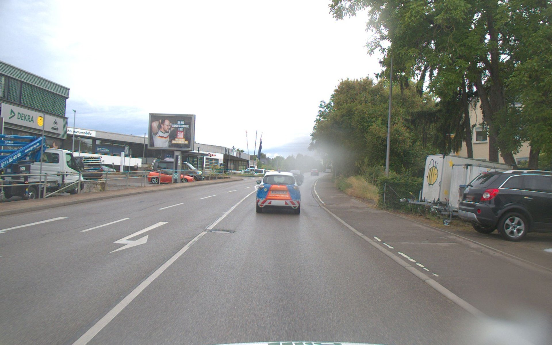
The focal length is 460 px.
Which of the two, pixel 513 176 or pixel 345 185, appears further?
pixel 345 185

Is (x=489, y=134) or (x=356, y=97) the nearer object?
(x=489, y=134)

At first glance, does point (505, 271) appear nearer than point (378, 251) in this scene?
Yes

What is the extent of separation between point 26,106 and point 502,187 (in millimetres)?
27628

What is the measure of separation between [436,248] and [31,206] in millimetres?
12107

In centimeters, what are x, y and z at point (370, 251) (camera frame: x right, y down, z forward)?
(179, 155, 922)

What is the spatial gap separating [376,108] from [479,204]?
31066 mm

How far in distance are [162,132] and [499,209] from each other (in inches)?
1212

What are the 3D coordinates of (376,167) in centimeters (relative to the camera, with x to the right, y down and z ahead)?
(717, -19, 3470)

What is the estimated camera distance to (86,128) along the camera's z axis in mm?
66488

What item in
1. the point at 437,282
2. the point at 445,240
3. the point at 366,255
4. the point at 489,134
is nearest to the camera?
the point at 437,282

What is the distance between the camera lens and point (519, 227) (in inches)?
469

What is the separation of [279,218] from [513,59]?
13.8m

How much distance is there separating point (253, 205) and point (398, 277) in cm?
1342

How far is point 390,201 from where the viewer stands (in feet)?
69.1

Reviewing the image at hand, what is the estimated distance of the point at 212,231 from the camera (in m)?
11.5

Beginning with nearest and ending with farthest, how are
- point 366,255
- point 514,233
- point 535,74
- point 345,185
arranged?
point 366,255
point 514,233
point 535,74
point 345,185

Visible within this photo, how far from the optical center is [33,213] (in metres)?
13.4

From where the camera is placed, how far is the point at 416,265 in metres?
7.67

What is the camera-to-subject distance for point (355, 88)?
4526 centimetres

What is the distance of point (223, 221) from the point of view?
13789 mm

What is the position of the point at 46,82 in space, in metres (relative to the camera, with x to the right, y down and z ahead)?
(-15.43, -5.47, 30.59)

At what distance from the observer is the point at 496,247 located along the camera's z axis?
391 inches
